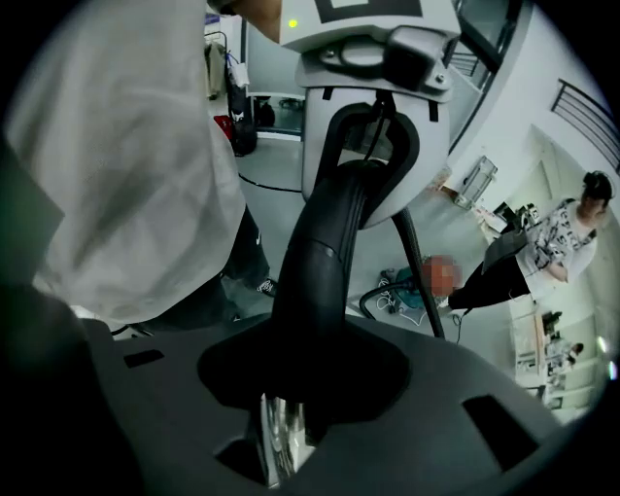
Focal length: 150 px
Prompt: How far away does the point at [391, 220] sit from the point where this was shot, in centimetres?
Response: 146.0cm.

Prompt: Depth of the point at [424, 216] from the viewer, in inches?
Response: 64.6in.

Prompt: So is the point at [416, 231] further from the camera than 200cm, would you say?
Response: No.

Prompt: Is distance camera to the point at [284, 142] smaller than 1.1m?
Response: No.

